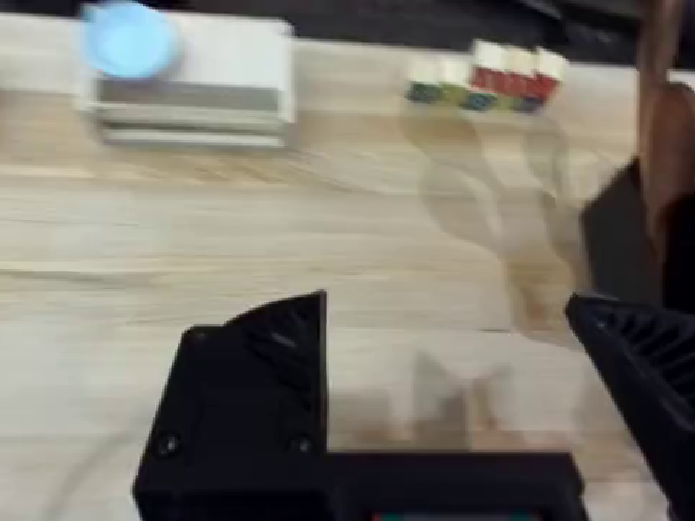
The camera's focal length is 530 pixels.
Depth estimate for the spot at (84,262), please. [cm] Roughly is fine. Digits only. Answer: 46
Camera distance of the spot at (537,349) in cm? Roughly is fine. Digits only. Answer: 50
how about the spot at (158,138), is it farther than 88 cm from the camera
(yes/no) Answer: No
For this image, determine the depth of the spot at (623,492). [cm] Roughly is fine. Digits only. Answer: 47
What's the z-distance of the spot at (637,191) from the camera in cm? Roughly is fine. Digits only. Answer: 43
